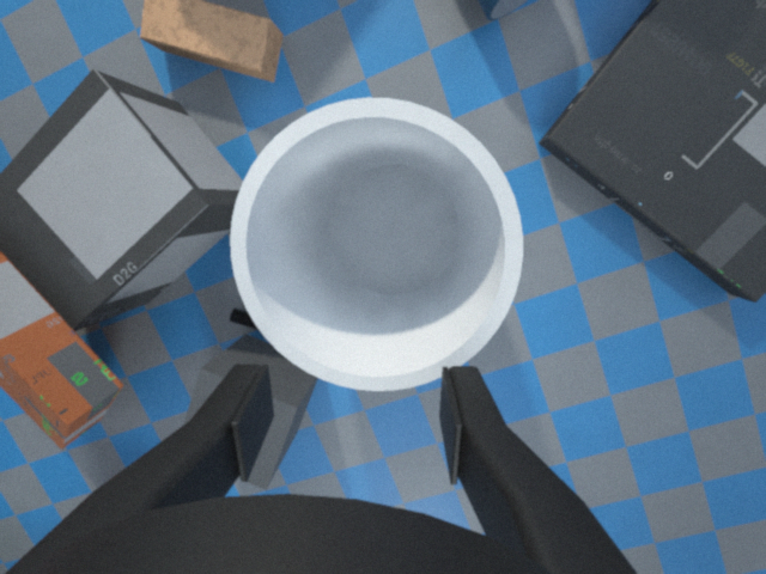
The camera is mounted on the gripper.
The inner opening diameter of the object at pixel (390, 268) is 7.5 cm.
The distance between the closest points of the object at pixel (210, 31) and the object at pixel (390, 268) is 5.1 cm.
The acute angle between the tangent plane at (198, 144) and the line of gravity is 0°.
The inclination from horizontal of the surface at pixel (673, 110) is 0°.
